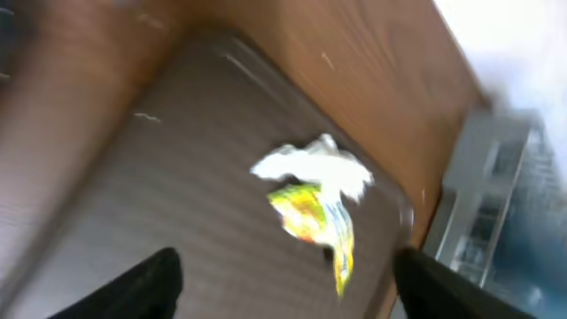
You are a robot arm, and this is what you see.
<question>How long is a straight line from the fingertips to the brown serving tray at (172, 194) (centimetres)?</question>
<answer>17.2 cm</answer>
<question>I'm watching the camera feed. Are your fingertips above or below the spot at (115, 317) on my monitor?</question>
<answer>above</answer>
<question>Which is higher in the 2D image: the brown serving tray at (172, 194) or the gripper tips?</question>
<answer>the brown serving tray at (172, 194)</answer>
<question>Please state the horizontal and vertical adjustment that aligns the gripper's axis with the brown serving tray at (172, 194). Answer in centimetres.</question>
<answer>left by 9.5 cm, then down by 5.9 cm</answer>
